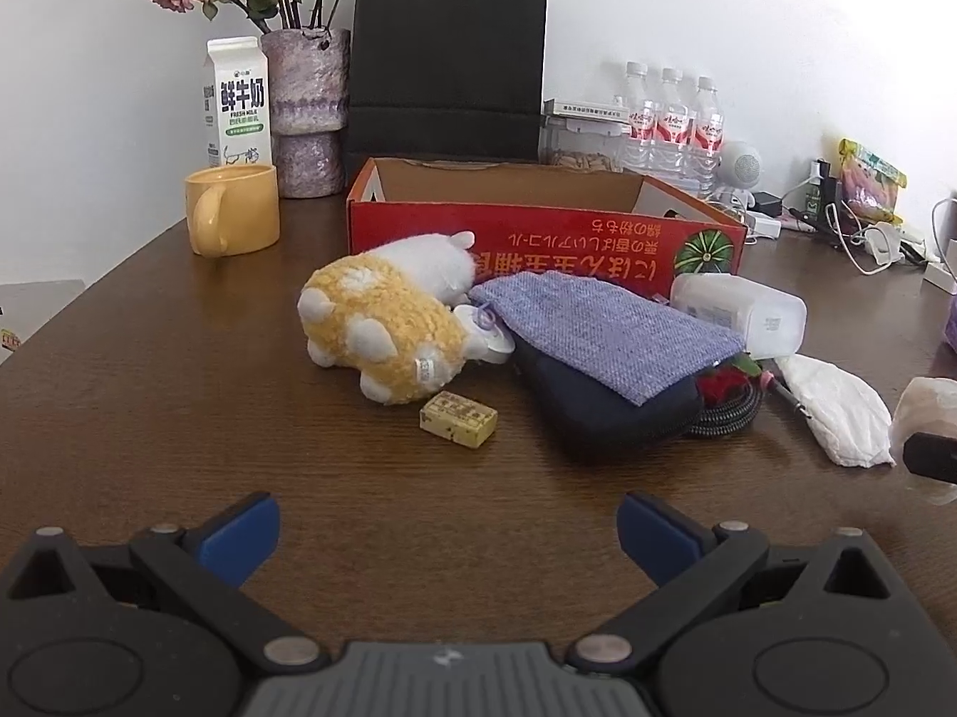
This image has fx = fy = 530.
Operator: The small yellow-green printed block at (462, 421) doesn't move. Which way, right or left, does the red cardboard box at (632, 231) need to travel in the image to reach it?
Robot: left
Operator: To head to the yellow mug, should the milk carton at (236, 90) move down or up in the image?
Robot: down
Operator: Given that the yellow mug won't move, must the red cardboard box at (632, 231) go left or right to reach it?
Robot: left
Operator: Horizontally in the photo, is the path from the small yellow-green printed block at (462, 421) to the milk carton at (236, 90) to the right or to the left?
Robot: left
